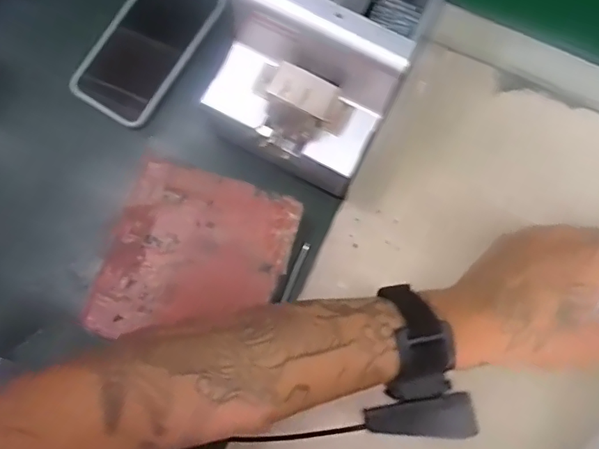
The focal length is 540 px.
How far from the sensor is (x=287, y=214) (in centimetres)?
41.3

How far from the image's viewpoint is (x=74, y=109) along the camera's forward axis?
1.477 ft

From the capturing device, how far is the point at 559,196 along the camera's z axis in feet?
1.537

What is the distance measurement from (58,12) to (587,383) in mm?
524

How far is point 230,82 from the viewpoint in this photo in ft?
1.275

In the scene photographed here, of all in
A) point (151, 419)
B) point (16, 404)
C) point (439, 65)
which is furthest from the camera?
point (439, 65)

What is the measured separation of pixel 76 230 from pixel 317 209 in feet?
0.683

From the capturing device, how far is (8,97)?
443mm

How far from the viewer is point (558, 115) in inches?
18.31

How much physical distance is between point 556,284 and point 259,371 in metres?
0.193

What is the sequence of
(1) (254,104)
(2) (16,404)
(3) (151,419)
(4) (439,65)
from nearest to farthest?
1. (2) (16,404)
2. (3) (151,419)
3. (1) (254,104)
4. (4) (439,65)

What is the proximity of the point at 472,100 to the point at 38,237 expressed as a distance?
389mm

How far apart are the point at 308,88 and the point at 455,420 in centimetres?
23.5

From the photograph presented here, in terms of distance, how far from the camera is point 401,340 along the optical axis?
333 millimetres

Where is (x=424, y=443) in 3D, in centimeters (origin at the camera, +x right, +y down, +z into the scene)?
(9.6, 16.8, 42.9)

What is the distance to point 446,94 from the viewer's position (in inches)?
18.14

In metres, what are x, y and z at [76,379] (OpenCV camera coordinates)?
(-0.117, 0.080, 0.283)

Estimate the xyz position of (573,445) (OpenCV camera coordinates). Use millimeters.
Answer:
(208, 168, 429)

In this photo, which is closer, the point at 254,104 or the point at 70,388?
the point at 70,388

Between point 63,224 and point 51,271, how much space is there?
0.041 m

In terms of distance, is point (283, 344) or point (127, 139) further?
point (127, 139)

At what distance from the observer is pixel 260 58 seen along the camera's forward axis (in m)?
0.393
